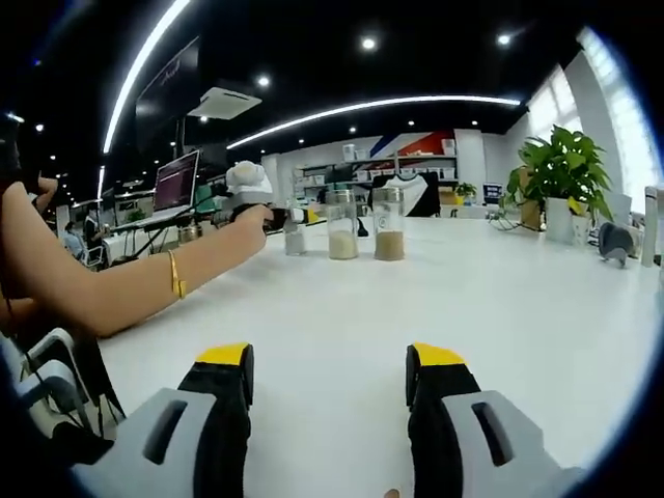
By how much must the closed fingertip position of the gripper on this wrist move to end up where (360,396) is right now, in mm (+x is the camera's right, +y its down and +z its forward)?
(7, 31, -21)

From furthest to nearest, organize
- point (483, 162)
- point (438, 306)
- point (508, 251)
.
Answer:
point (483, 162), point (508, 251), point (438, 306)

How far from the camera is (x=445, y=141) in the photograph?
403.3 cm

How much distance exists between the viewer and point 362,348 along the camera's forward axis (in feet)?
0.50

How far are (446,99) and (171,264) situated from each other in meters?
4.04

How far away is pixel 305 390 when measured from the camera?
0.373ft

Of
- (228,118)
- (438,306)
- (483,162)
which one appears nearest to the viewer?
(438,306)

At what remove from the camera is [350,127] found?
194.12 inches

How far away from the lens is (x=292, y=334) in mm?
176

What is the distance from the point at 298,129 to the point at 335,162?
1339mm

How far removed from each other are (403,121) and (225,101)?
13.284 ft

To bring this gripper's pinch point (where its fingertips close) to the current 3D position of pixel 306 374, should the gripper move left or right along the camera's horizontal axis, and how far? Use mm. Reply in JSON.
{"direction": "left", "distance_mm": 27}

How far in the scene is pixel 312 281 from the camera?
0.30 meters

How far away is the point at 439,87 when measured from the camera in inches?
109.69

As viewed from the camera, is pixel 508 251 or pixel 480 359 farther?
pixel 508 251

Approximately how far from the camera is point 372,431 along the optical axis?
8.1 centimetres

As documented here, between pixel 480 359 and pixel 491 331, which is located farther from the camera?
pixel 491 331

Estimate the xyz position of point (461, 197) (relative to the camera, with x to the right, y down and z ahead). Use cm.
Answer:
(178.5, -69.6, 253.7)

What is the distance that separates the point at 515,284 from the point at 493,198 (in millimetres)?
3066

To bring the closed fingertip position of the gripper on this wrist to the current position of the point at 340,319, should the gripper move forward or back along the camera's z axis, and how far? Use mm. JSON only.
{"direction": "forward", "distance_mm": 70}

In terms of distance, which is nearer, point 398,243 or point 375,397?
point 375,397

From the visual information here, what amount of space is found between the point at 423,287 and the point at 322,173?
18.630 feet

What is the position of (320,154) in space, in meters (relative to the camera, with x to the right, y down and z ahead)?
(-0.257, -2.530, 5.468)

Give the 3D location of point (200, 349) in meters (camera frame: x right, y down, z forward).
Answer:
(-0.109, 0.085, 0.148)

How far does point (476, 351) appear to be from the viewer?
0.406 feet

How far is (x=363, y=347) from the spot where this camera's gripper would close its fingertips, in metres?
0.04

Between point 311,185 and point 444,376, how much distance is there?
19.067ft
